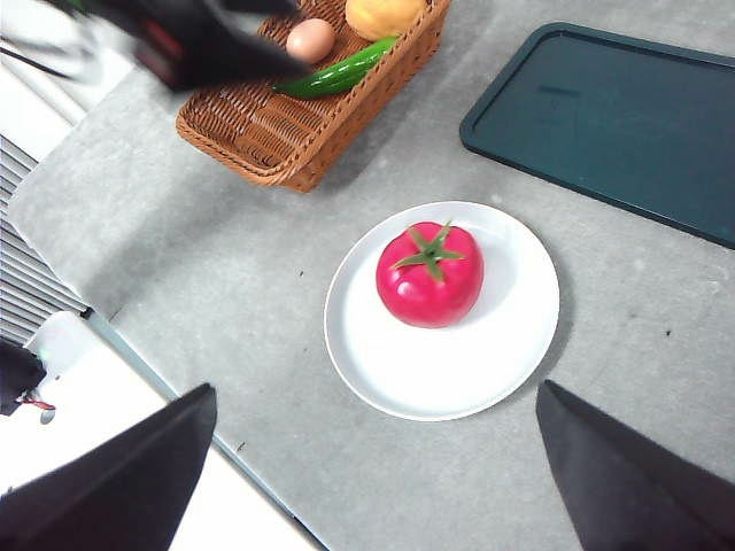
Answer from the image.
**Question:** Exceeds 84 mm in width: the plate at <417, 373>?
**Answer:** Yes.

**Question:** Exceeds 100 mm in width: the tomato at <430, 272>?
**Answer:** No.

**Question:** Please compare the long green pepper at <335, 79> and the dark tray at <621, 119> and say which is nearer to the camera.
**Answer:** The dark tray.

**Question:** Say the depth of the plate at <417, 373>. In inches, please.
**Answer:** Approximately 15.6 in.

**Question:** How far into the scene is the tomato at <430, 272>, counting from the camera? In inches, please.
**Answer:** Approximately 14.3 in.

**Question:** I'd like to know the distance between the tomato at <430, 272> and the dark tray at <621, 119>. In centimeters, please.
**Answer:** Approximately 22.2 cm.

